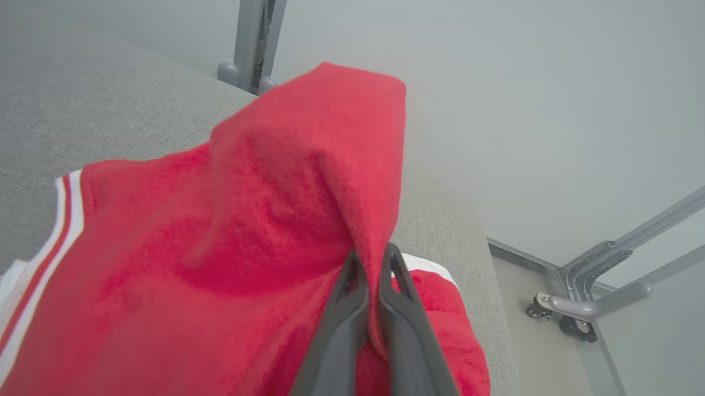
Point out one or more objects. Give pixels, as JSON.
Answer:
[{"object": "garment", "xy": [268, 239]}]

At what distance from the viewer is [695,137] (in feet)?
1.88

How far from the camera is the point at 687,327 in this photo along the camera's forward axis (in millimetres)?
554

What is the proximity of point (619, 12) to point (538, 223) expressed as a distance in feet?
1.56

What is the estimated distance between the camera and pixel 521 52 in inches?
21.09

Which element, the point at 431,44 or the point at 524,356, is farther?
the point at 524,356

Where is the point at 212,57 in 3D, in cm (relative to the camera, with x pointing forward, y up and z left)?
(61.6, 26.1, 26.0)

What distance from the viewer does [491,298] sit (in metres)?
0.30

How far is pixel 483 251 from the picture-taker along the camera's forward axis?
0.35m

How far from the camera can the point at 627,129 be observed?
58.7cm

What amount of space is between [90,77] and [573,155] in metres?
0.78

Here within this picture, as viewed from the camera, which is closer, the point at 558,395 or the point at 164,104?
the point at 164,104

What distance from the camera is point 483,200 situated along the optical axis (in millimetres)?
758

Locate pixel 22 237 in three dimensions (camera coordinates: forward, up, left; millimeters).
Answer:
(168, -21, 177)

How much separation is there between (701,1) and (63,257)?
0.81m

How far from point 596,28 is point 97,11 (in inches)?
33.04

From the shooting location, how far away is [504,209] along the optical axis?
76.8cm

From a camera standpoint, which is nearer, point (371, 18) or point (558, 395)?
point (371, 18)
